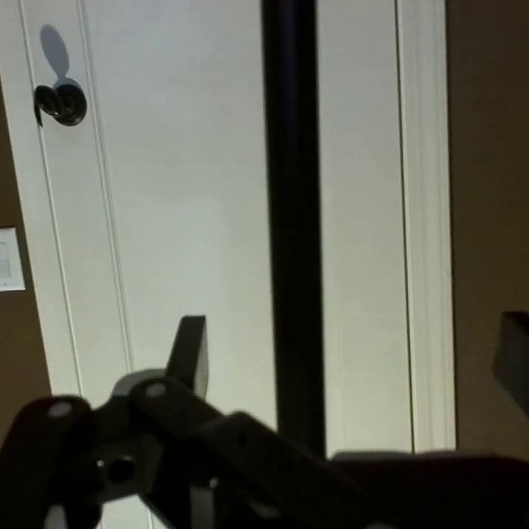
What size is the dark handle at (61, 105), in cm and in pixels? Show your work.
Physical size ≈ 8.3 cm
Endpoints: (34, 105), (87, 105)
Size in the image = 87 - 34 = 53 px
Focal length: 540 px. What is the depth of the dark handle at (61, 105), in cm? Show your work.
Distance from the camera = focal length · physical size / size in the image = 540 · 8.3 / 53 = 84.6 cm
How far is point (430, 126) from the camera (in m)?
0.754
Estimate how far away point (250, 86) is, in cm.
81.9
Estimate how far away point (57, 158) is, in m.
0.927
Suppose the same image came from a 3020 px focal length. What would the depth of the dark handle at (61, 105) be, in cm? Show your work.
Distance from the camera = focal length · physical size / size in the image = 3020 · 8.3 / 53 = 472.9 cm
